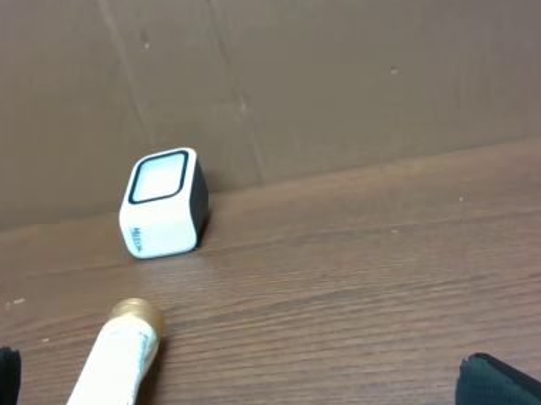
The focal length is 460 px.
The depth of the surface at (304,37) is 57.8 cm.
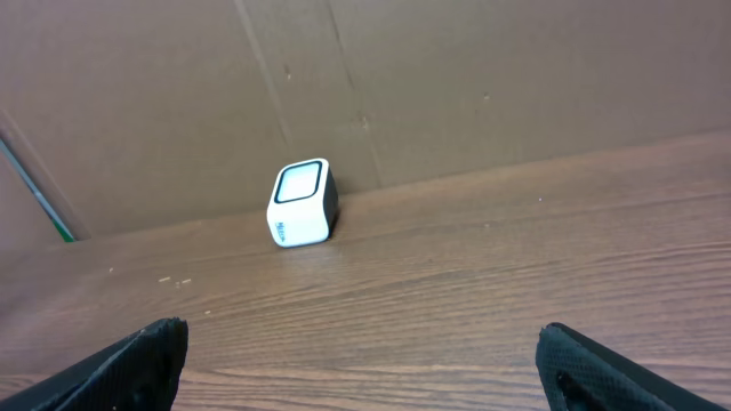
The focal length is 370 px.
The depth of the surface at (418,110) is 60.1 cm.
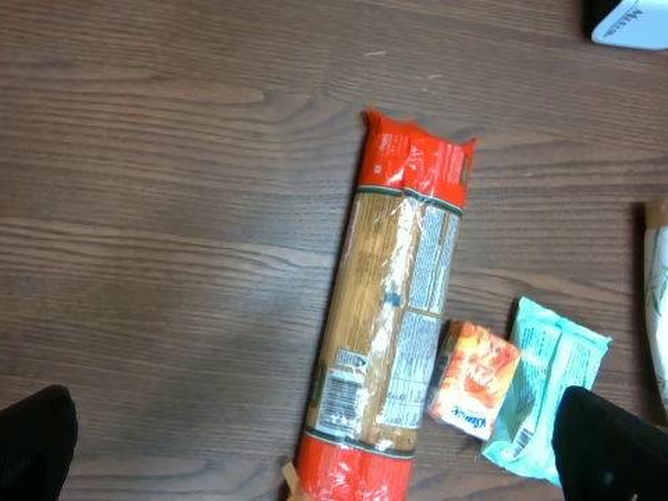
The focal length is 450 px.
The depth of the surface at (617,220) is 40.6 cm.
